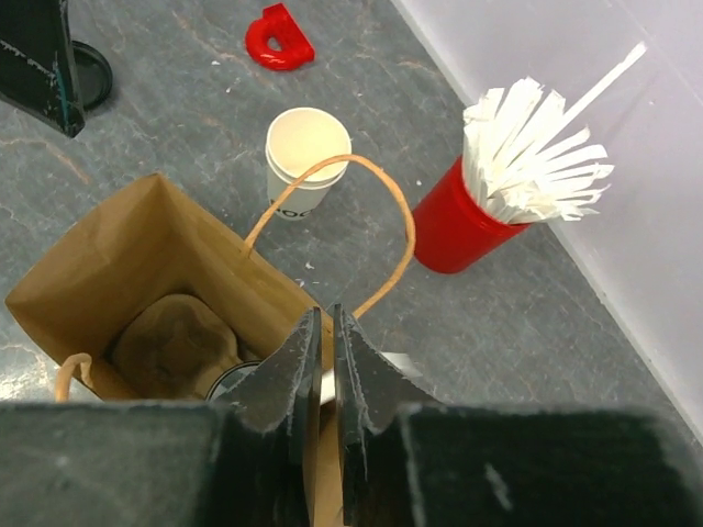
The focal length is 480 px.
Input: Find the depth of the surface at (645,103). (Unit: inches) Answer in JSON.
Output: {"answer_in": 21.9}
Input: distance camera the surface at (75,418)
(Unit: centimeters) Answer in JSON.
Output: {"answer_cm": 3.3}
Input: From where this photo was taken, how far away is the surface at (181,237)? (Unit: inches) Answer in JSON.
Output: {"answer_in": 13.9}
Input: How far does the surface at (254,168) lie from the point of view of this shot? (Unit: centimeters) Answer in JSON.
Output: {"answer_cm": 60.7}
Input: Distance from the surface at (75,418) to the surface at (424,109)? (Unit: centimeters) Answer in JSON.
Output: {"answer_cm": 73.4}
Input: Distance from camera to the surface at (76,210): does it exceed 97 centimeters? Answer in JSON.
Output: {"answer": false}
